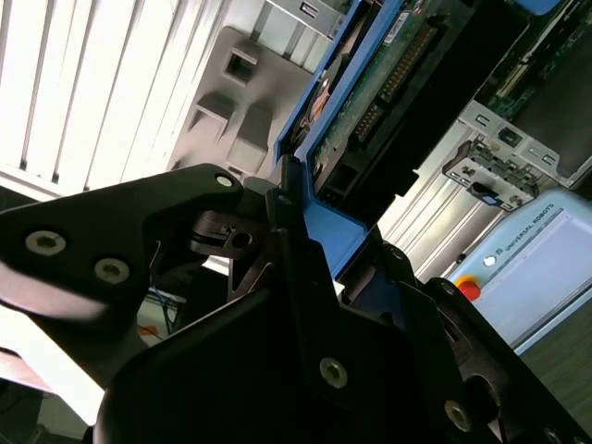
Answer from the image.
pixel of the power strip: Not in view.
pixel of the disk: [375, 88]
